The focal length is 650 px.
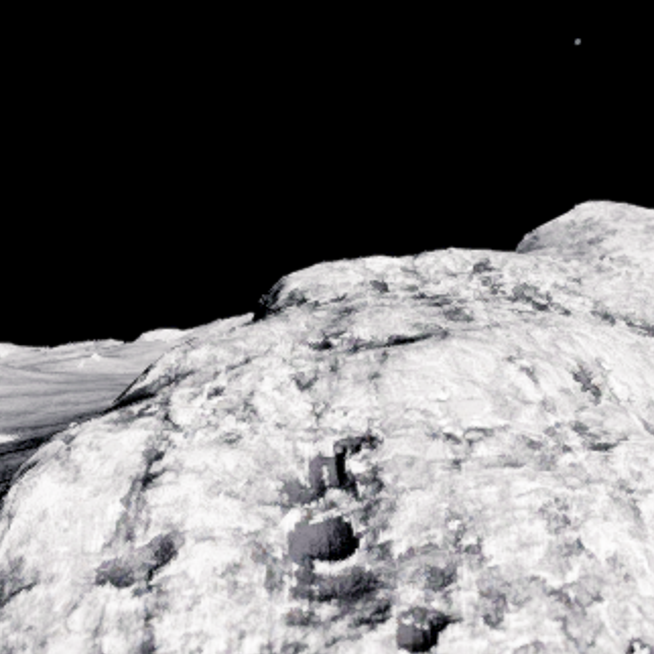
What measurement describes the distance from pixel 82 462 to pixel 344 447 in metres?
0.41

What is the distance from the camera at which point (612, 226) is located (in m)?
2.29

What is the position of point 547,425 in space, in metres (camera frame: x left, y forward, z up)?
(-0.35, 1.05, -0.15)

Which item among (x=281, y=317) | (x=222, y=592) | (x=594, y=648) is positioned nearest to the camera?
(x=594, y=648)

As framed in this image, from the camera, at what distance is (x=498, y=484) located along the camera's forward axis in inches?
37.0

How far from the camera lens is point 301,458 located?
1043 mm

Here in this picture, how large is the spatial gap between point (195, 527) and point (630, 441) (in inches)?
27.1

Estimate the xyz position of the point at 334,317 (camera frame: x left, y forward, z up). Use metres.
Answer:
(-0.02, 1.44, 0.02)

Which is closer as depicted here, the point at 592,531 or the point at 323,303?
the point at 592,531

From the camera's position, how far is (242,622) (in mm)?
857

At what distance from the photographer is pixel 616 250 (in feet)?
6.70

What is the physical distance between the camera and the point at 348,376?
3.80ft

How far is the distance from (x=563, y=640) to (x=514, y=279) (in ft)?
3.72

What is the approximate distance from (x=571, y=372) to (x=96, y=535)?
2.81 ft

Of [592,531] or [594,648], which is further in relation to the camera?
[592,531]

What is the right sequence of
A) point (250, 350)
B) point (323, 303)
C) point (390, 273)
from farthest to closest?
point (390, 273) → point (323, 303) → point (250, 350)

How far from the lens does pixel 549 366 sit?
4.01 feet

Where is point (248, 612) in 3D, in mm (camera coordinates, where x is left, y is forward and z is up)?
(98, 869, -355)

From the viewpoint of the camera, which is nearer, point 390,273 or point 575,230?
point 390,273

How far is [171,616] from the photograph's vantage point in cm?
87

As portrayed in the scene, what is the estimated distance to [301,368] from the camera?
47.5 inches

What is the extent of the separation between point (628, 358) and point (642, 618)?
0.63 metres

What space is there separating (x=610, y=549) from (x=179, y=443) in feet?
2.10
